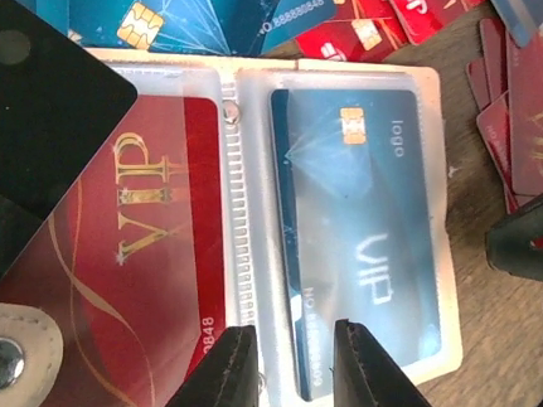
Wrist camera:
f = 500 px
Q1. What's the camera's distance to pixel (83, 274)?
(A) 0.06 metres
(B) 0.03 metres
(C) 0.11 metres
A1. (C)

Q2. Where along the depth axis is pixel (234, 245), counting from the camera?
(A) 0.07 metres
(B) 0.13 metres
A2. (B)

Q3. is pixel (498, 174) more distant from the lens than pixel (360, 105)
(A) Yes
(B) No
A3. (A)

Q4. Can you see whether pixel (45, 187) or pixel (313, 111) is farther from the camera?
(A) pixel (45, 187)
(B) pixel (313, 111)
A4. (B)

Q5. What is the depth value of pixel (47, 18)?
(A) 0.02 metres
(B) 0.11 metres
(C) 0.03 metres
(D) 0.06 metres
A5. (B)

